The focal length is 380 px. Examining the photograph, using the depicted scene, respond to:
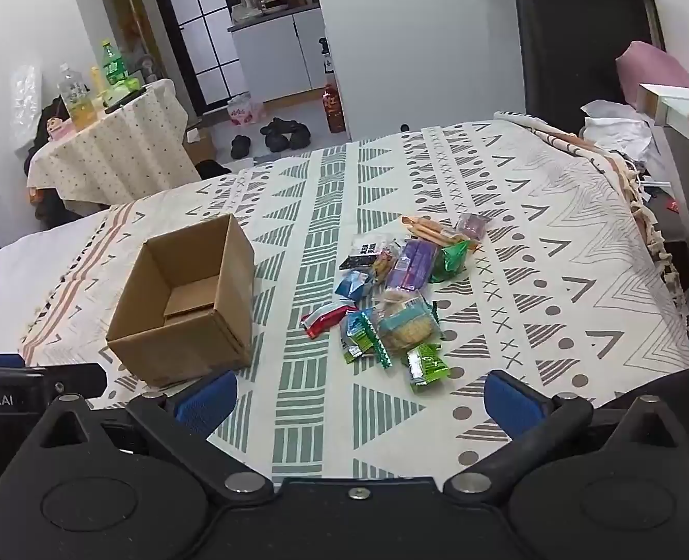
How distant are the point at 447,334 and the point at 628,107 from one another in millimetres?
664

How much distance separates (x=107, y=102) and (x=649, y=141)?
1.413 meters

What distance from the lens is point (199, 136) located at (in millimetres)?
2195

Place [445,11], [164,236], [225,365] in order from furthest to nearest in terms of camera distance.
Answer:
[445,11] → [164,236] → [225,365]

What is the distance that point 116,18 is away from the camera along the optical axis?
236.6 cm

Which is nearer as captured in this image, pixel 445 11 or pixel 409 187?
pixel 409 187

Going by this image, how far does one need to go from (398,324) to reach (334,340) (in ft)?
0.274

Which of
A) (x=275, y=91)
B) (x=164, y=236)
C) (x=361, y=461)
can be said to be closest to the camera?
(x=361, y=461)

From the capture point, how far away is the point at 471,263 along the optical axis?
1.539 ft

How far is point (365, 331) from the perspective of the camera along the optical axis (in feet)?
1.301

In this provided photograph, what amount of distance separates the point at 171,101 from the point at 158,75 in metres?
2.334

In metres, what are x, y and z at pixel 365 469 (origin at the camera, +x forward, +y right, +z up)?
(0.316, 0.017, -0.171)

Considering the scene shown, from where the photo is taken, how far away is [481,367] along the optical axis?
35.8 cm

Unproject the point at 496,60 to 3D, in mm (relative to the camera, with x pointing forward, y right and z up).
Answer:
(1444, 680, 997)

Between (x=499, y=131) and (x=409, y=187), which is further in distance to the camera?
(x=499, y=131)

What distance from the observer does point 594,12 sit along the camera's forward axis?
561 mm

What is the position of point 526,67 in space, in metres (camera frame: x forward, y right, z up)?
(0.701, 0.405, 0.480)

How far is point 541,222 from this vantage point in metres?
0.489

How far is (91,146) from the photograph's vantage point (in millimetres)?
894

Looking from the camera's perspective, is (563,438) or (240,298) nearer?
(563,438)

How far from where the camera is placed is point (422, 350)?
0.362 m

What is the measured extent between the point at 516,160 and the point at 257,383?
556 millimetres

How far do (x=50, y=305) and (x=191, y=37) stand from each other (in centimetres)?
312.8
